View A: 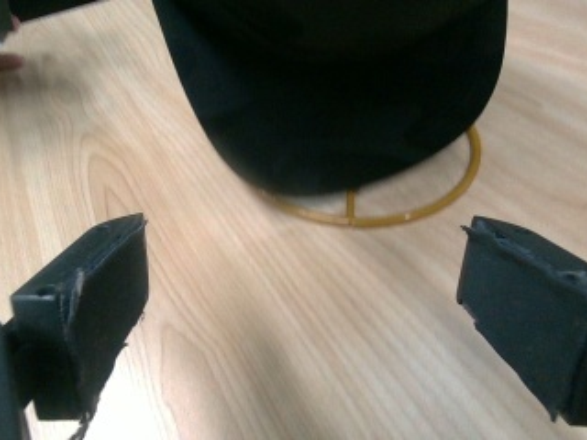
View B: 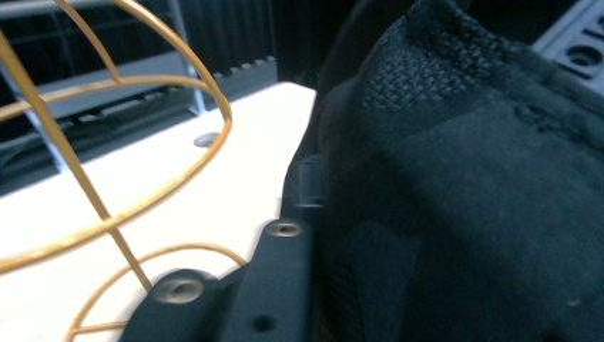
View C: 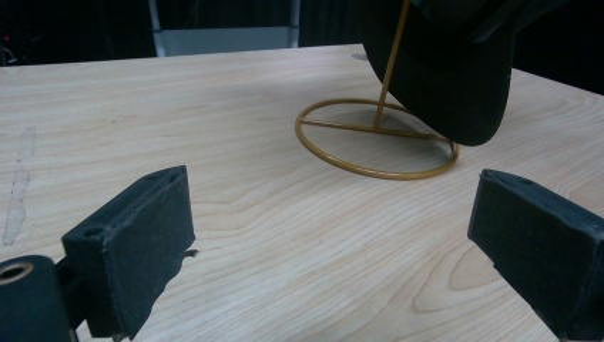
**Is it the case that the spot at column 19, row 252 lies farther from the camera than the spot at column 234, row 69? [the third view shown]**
No.

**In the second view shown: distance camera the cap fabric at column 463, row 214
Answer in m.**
0.056 m.

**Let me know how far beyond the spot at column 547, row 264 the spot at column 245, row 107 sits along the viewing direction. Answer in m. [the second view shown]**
0.537 m.

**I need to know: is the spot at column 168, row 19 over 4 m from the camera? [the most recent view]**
No.

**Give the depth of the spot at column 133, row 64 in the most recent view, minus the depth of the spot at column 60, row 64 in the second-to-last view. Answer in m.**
-1.132 m.

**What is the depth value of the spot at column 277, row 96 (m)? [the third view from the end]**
0.189 m.

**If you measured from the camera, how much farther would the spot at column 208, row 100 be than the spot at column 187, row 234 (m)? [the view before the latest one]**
1.819 m.

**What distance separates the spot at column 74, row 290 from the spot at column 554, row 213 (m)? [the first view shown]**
0.240 m.

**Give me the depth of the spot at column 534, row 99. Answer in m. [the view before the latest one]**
0.061 m.

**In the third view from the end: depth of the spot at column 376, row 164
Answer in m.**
0.226 m.

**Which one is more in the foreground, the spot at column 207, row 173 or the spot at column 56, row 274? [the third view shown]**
The spot at column 56, row 274.

